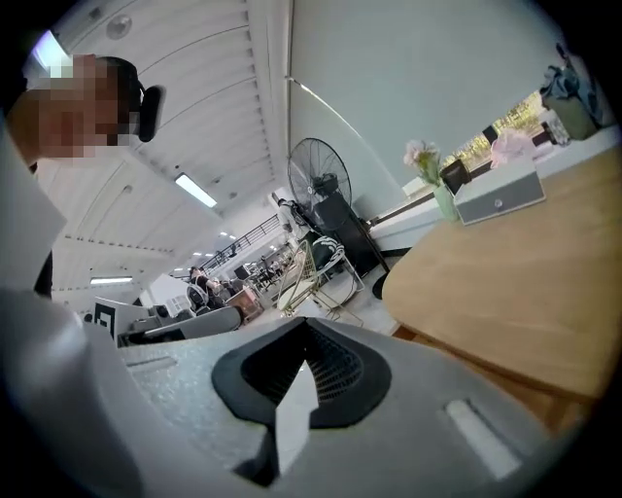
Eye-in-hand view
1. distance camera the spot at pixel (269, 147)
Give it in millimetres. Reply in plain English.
The depth of the spot at pixel (269, 147) is 2591 mm.
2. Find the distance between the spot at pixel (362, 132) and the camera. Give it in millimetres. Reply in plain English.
Along the camera's viewing axis, the spot at pixel (362, 132) is 1114 mm out.
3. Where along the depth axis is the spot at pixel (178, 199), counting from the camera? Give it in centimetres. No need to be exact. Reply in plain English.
Relative to the camera, the spot at pixel (178, 199) sits at a depth of 218 cm.
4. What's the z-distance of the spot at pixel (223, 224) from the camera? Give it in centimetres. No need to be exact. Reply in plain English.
From the viewpoint of this photo, the spot at pixel (223, 224) is 383 cm away.
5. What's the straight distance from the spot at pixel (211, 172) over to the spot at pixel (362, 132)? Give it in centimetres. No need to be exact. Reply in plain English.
A string stretched from the spot at pixel (211, 172) to the spot at pixel (362, 132) would measure 258 cm.
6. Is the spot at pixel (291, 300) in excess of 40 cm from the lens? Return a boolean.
True
